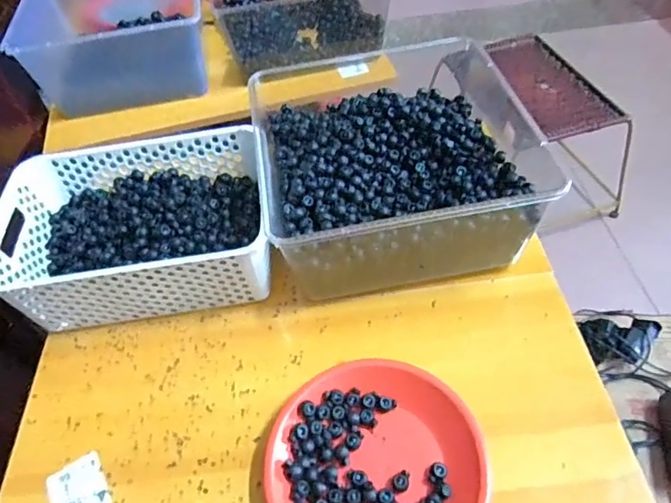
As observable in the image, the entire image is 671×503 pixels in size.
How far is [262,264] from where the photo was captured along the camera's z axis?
1.791 ft

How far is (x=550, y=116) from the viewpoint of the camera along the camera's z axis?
1096 millimetres

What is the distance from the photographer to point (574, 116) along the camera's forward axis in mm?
1071

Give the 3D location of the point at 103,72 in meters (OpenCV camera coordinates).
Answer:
(-0.372, -0.287, 0.825)

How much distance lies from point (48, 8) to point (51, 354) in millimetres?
663

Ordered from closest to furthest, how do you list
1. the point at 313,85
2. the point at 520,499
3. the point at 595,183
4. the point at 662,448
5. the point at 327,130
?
the point at 520,499
the point at 327,130
the point at 662,448
the point at 313,85
the point at 595,183

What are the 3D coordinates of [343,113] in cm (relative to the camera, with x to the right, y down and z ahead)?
(1.0, -17.6, 65.8)

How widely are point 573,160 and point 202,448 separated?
1062mm

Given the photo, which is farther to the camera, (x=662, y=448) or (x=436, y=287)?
(x=662, y=448)

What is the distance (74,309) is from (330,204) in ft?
1.000

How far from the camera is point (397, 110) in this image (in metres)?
0.648

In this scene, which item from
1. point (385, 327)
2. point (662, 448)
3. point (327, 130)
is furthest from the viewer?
point (662, 448)

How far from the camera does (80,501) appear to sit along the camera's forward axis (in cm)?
48.3

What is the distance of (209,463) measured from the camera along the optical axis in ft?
1.625

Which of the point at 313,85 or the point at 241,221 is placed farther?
the point at 313,85

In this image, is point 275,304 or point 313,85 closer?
point 275,304

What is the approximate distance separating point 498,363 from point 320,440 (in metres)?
0.202

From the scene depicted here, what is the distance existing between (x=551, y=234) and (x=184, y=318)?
1026 millimetres

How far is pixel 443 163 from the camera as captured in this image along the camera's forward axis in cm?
62.7

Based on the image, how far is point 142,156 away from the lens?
0.650m

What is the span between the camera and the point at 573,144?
47.22 inches

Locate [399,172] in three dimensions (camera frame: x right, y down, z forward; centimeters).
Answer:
(7.7, -9.6, 62.3)

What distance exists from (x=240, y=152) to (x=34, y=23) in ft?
1.640
